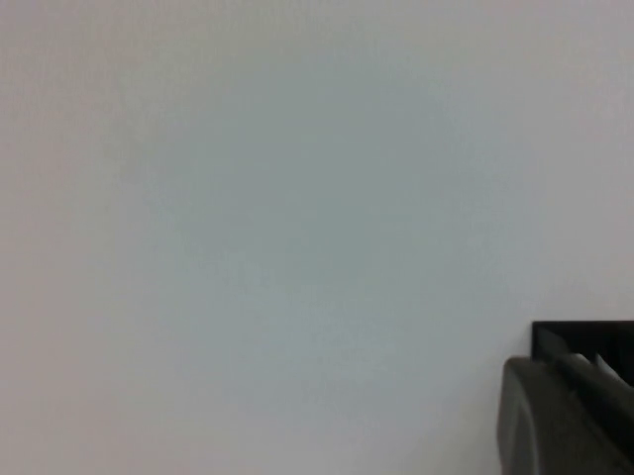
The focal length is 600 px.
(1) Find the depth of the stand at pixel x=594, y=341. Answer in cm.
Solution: Maybe 57.5 cm.
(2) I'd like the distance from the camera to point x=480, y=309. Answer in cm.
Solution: Roughly 56.3 cm.
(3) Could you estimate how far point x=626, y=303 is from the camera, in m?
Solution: Roughly 0.569 m.
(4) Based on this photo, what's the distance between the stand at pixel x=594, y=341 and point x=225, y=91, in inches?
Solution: Approximately 16.3 in.
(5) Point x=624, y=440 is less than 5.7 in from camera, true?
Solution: yep
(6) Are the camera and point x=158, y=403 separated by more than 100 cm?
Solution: nope
